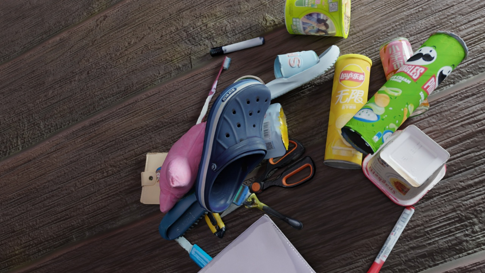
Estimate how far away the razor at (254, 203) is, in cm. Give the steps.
Edges: (237, 191), (300, 229)
Real size parallel to the image plane ≈ 14.3 cm
Apparent size = √((300 - 237)² + (229 - 191)²) = 74 px
Focal length ≈ 350 px
Distance = focal length · real size / apparent size = 350 · 14.3 / 74 = 67.6 cm
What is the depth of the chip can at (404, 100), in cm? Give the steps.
Edges: (459, 36), (351, 146)
Real size parallel to the image plane ≈ 26.2 cm
Apparent size = √((459 - 351)² + (146 - 36)²) = 154 px
Distance = focal length · real size / apparent size = 350 · 26.2 / 154 = 59.5 cm
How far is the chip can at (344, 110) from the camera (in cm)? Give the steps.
Edges: (354, 53), (342, 168)
Real size parallel to the image plane ≈ 22.3 cm
Apparent size = √((354 - 342)² + (168 - 53)²) = 116 px
Distance = focal length · real size / apparent size = 350 · 22.3 / 116 = 67.3 cm
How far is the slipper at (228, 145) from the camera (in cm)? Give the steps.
Edges: (247, 78), (222, 212)
Real size parallel to the image plane ≈ 23.9 cm
Apparent size = √((247 - 222)² + (212 - 78)²) = 136 px
Distance = focal length · real size / apparent size = 350 · 23.9 / 136 = 61.5 cm
